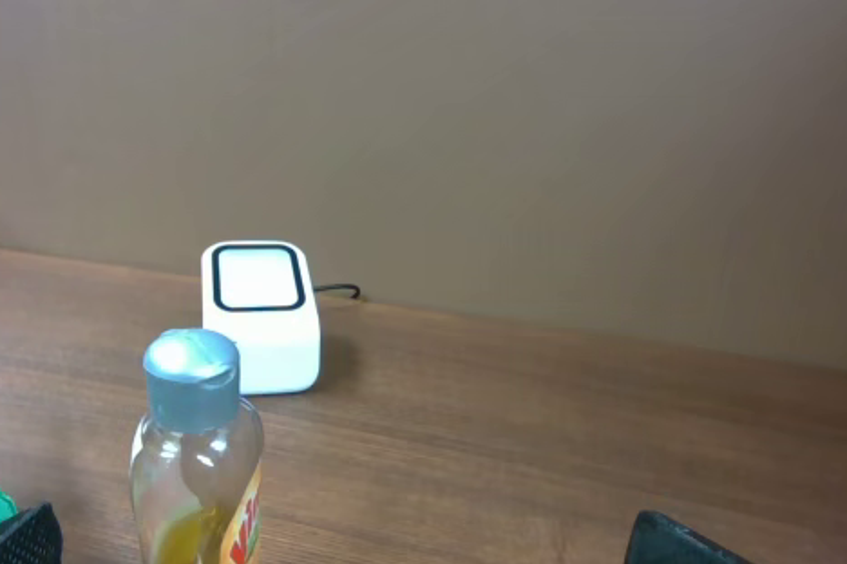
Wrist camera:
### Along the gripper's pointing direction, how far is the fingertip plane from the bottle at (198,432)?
Roughly 89 mm.

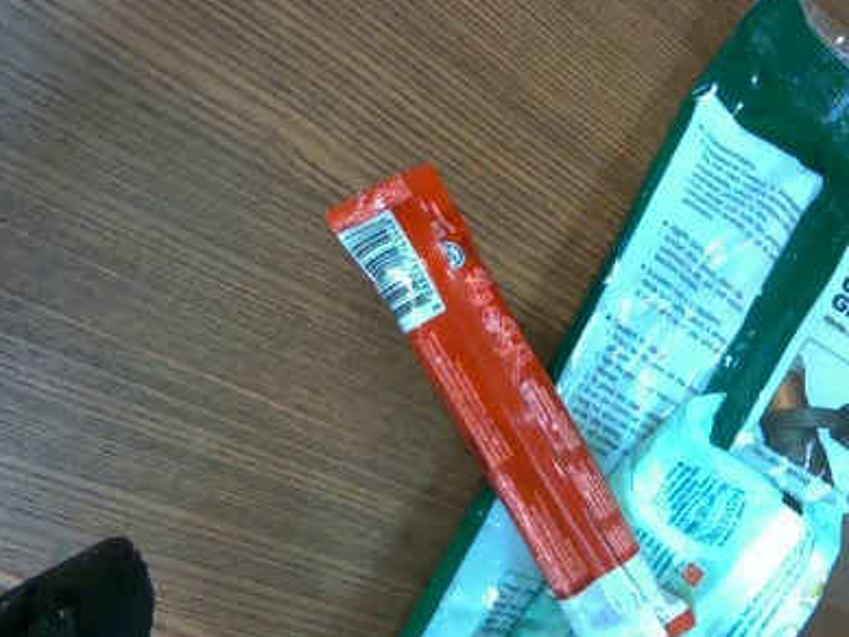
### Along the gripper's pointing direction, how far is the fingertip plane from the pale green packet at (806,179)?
Roughly 160 mm.

